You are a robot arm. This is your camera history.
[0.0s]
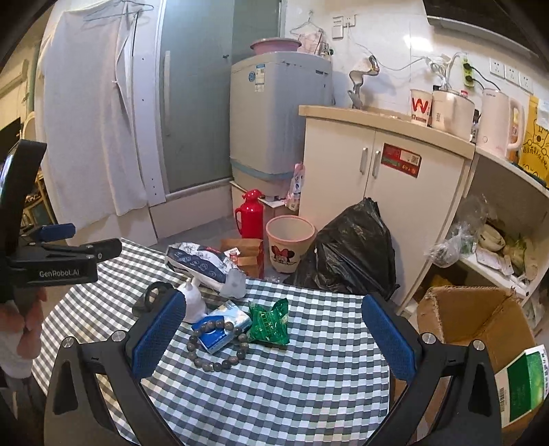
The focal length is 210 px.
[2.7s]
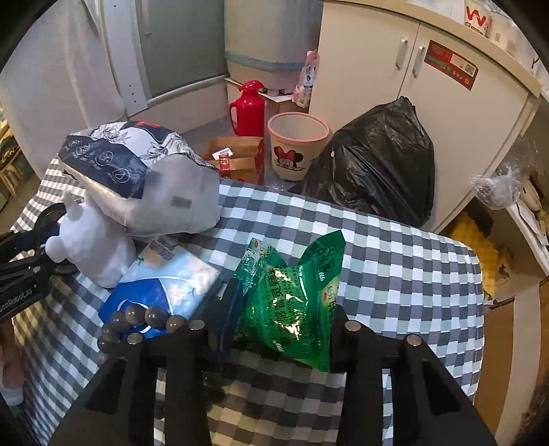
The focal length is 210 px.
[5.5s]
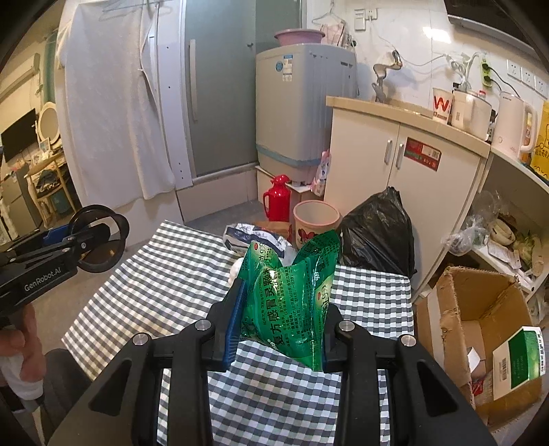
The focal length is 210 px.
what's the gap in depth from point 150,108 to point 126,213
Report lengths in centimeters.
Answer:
Approximately 23.6 cm.
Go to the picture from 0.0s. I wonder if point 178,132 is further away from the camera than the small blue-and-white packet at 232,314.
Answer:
Yes.
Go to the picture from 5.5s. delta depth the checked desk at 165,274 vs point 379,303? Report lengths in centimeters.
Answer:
Estimated 5.5 cm.
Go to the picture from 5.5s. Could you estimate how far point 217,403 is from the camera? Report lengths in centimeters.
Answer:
It's about 19.5 cm away.
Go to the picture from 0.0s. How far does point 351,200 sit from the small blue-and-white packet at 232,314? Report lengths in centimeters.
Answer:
roughly 71.3 cm
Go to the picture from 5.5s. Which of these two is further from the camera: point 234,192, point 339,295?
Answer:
I think point 234,192.
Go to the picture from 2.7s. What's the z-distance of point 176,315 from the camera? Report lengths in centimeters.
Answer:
Around 9.3 cm.
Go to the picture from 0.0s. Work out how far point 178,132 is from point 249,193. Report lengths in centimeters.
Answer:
About 59.6 cm apart.
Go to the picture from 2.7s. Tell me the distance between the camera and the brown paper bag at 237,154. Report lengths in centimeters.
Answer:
Somewhere near 60.6 cm.
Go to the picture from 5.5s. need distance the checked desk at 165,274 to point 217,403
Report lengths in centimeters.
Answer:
It's about 26.1 cm.
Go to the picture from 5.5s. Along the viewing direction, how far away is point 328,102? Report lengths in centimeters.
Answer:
About 84.2 cm.
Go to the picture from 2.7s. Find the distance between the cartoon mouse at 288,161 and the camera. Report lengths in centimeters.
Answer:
Depth: 77.5 cm.
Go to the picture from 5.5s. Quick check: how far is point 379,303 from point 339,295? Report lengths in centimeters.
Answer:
Looks like 7.3 cm.
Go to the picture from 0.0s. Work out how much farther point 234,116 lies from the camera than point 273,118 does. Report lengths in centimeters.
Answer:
22.6 cm behind.
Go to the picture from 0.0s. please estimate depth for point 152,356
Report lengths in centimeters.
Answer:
I'd estimate 6.6 cm.
